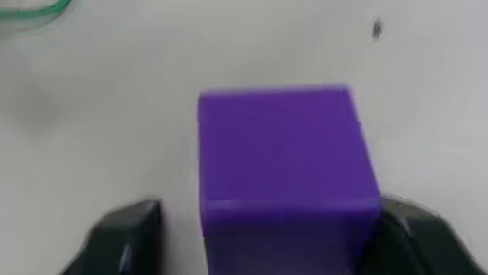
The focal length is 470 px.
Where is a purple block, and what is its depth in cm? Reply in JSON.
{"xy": [286, 185], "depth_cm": 7.5}
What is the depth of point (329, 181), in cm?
7.5
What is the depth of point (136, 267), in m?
0.075
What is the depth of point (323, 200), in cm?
7.3
